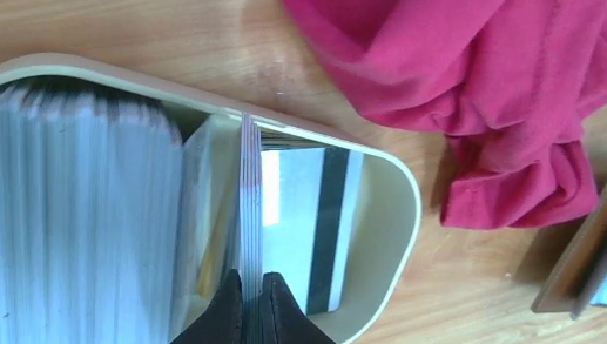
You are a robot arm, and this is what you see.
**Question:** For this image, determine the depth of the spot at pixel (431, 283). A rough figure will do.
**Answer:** about 32 cm

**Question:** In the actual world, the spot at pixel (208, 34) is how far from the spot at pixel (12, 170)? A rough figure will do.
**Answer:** about 10 cm

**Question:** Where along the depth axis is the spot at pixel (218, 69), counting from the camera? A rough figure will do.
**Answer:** about 21 cm

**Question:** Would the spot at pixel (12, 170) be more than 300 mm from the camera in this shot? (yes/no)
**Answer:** no

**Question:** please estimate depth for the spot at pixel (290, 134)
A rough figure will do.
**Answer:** about 20 cm

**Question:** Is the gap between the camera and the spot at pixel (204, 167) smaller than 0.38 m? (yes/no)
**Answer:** yes

